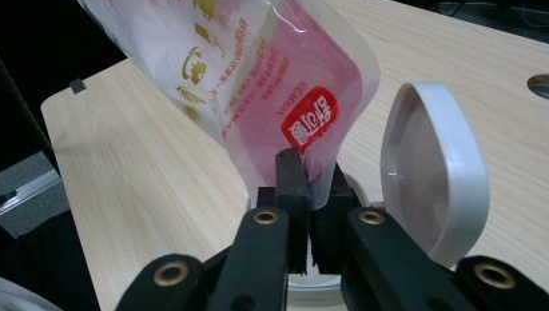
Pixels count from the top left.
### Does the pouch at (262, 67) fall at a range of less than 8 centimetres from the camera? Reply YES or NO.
NO

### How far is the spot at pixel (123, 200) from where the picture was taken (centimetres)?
It's about 33.5 centimetres away.

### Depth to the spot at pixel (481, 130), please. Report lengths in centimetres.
Roughly 31.1 centimetres.

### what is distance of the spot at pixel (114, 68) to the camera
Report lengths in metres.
Looks like 0.534 metres.

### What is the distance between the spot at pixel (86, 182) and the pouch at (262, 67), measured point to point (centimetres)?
Somewhere around 34.7 centimetres.

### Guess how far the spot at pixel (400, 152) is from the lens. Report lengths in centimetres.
The depth is 16.1 centimetres.

